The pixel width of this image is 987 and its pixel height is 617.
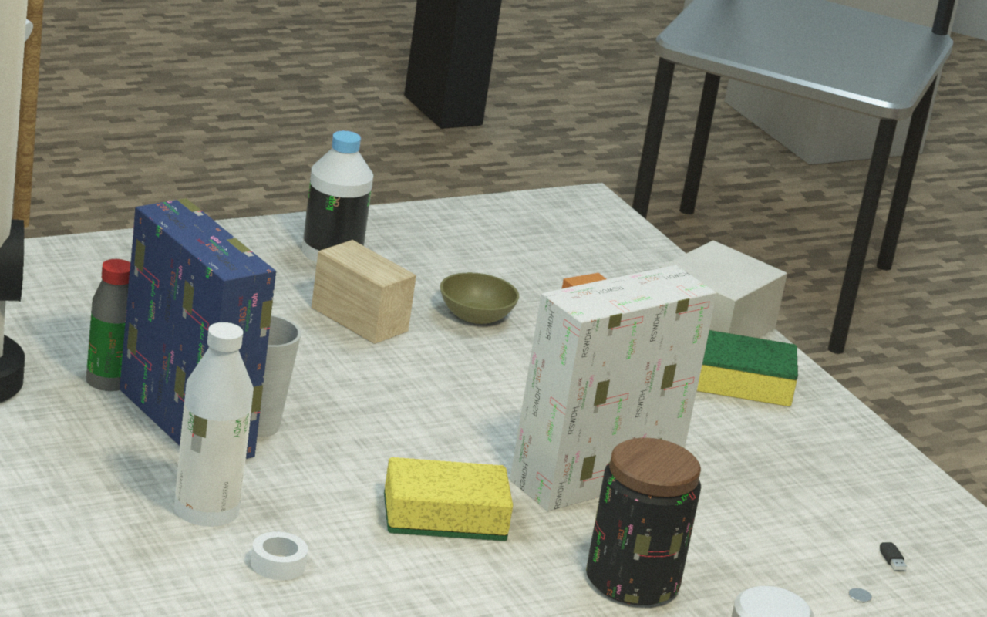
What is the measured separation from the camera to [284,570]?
2.22 metres

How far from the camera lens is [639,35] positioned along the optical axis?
5520mm

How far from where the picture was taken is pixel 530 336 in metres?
2.71

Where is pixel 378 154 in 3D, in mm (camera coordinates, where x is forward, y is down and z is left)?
(4757, -288, 215)

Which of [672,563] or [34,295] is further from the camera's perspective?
[34,295]

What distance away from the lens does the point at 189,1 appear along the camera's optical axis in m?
5.31

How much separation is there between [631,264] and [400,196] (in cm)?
174.5

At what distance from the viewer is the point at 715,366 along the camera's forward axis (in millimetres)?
2633

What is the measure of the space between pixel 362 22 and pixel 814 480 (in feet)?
9.82

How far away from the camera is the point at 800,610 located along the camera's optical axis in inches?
81.83

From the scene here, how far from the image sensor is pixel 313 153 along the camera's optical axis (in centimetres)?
472.1

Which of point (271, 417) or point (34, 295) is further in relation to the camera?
point (34, 295)

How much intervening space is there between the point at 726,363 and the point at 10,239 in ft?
2.46

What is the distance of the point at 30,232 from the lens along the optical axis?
4268mm

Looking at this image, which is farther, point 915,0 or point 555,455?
point 915,0

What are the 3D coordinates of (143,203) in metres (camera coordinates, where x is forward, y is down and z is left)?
(4.429, -0.184, 0.612)

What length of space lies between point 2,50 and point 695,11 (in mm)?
2278
